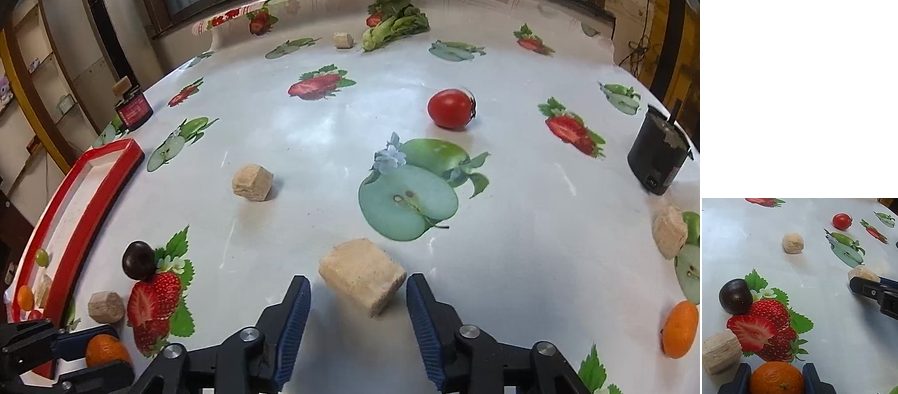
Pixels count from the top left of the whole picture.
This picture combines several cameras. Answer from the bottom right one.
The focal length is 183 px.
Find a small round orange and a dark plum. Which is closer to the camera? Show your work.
Small round orange: at (777, 388), depth ≈ 9.9 cm
Dark plum: at (736, 300), depth ≈ 13.5 cm
Compare the depths: 9.9 < 13.5
Closer: small round orange
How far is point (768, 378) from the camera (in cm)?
10.2
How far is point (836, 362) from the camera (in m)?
0.151
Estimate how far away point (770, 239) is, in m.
0.213
